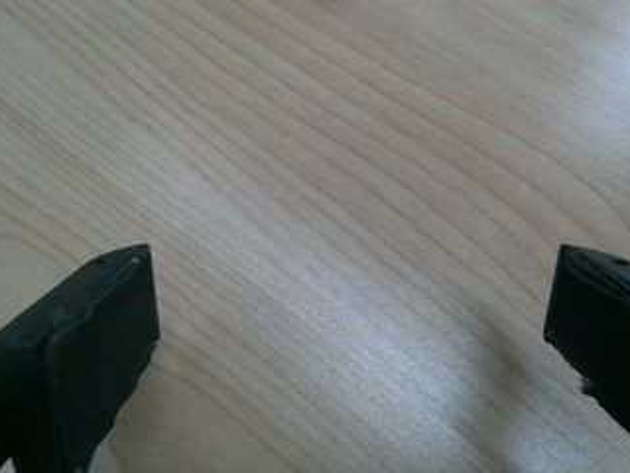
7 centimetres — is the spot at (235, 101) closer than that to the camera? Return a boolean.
false

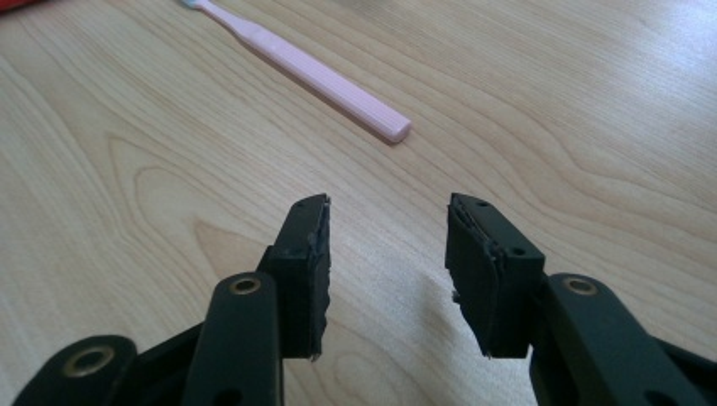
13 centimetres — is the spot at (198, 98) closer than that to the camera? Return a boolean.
false

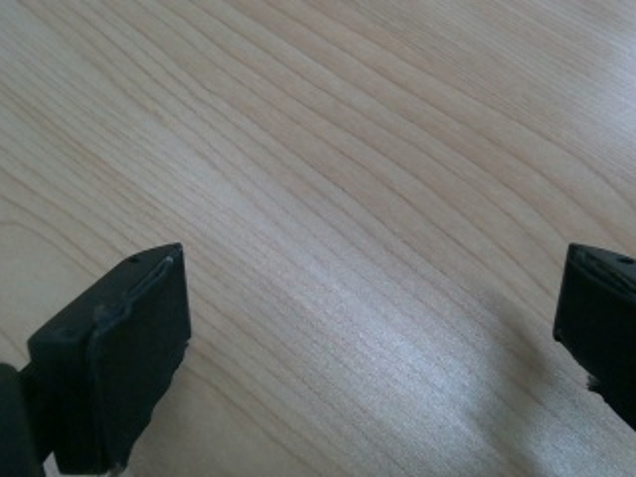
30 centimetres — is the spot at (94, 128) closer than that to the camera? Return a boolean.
true

